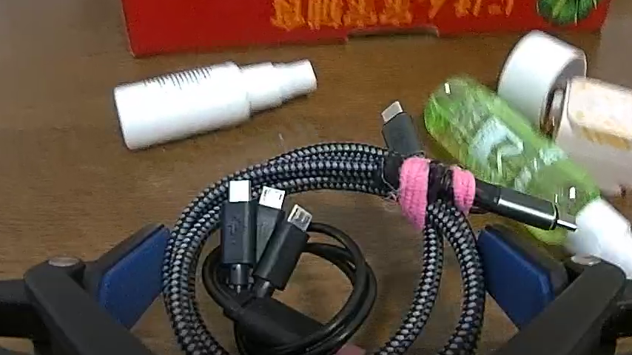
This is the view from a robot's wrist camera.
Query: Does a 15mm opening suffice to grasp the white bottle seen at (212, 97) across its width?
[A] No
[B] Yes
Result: [A] No
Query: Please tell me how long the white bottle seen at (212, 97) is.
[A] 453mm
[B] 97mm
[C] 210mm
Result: [B] 97mm
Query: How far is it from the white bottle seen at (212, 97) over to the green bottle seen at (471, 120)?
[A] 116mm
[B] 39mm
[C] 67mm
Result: [A] 116mm
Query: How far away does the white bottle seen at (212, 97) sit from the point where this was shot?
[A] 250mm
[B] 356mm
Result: [A] 250mm
